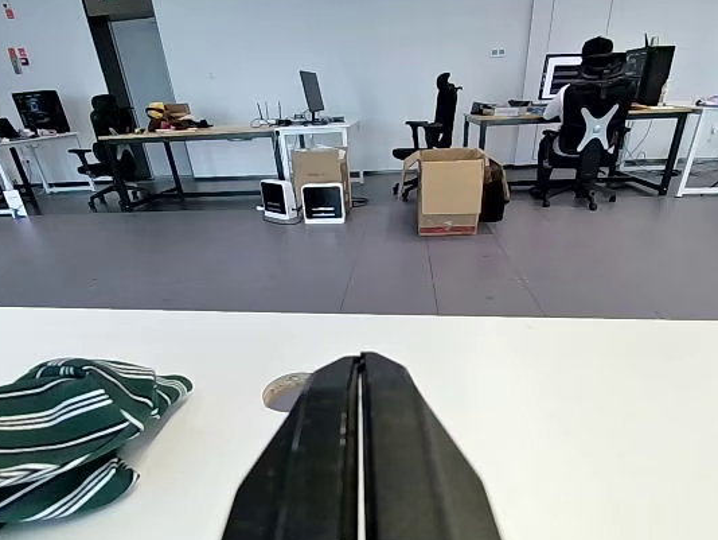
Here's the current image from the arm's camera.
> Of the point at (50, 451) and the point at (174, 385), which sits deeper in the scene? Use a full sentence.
When the point at (50, 451) and the point at (174, 385) are compared by camera distance, the farther is the point at (174, 385).
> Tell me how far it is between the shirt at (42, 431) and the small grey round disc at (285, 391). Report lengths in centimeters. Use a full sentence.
The Euclidean distance from the shirt at (42, 431) to the small grey round disc at (285, 391) measures 17.5 cm.
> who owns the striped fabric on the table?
Can't tell from the photo.
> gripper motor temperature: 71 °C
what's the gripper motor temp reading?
71 °C
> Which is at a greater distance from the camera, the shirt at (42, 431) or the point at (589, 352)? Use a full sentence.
Given the shirt at (42, 431) and the point at (589, 352), the farther one from the lens is the point at (589, 352).
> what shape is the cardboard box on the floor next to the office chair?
Boxy, roughly a cuboid.
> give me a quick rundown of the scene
The gripper is over a white tabletop with a crumpled green and white striped cloth on the left. Behind it is an office with a grey floor, desks, monitors, black chairs and cardboard boxes. Someone is sitting at a desk on the right, facing away.
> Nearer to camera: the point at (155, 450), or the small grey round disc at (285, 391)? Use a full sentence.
Of the small grey round disc at (285, 391) and the point at (155, 450), the one nearer the lens is the point at (155, 450).
